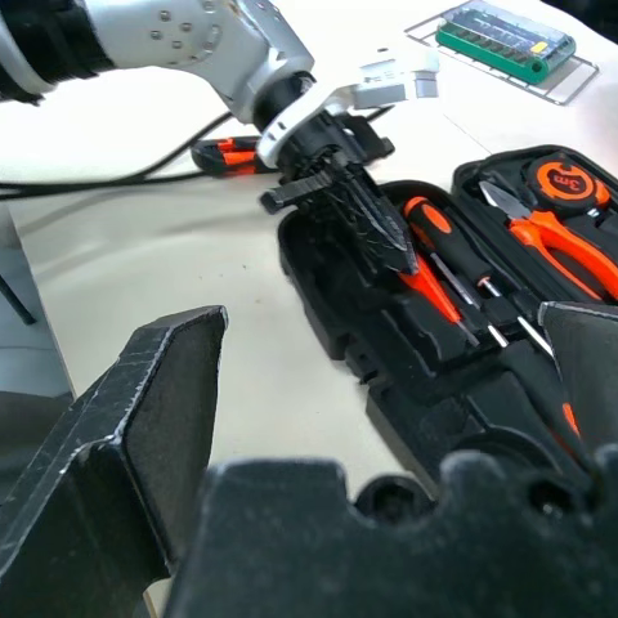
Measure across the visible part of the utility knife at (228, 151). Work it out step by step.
True size ≈ 2.8 cm
Edge pixels: (227, 138), (230, 175)
Size in pixels = √((230 − 227)² + (175 − 138)²) = 37 px
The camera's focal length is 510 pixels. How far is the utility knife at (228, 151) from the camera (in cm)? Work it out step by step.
Distance from the camera = focal length × true size ÷ size in pixels = 510 × 2.8 ÷ 37 = 38.6 cm
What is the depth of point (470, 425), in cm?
25.5
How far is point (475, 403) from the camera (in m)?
0.263
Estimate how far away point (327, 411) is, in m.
0.266
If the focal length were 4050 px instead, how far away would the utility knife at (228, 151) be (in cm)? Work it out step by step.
Distance from the camera = focal length × true size ÷ size in pixels = 4050 × 2.8 ÷ 37 = 306.5 cm
